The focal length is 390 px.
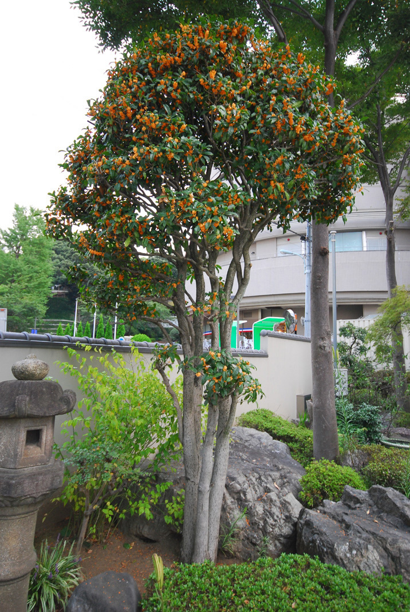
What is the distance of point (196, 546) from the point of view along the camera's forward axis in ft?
12.1

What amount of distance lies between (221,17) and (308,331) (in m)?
11.5

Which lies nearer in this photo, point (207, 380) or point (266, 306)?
point (207, 380)

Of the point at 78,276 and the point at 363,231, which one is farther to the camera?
the point at 363,231

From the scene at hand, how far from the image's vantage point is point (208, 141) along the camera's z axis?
13.8 feet

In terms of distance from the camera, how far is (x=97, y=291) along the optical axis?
14.6ft

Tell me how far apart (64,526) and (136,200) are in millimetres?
3799

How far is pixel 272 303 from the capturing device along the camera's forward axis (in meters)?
25.0

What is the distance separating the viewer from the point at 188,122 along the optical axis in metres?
4.04

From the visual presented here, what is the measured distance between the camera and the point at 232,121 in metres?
3.49

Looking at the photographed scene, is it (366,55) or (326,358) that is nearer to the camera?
(326,358)

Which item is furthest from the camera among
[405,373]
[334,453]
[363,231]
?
[363,231]

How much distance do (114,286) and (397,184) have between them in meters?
11.1

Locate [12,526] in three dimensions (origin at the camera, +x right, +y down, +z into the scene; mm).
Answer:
(-1476, 1693, 2988)

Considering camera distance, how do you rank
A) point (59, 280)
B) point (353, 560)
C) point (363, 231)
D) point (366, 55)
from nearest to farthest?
point (353, 560), point (366, 55), point (363, 231), point (59, 280)

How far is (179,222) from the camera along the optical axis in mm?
3447

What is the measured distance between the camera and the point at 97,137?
3.94 m

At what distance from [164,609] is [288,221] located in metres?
3.81

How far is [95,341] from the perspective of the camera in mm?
5012

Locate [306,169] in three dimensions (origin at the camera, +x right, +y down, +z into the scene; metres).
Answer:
(0.98, -1.32, 3.77)

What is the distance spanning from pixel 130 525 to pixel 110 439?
3.86 ft

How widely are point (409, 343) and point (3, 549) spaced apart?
1656 centimetres

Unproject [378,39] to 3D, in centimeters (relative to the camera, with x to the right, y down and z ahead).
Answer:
(339, -523, 764)
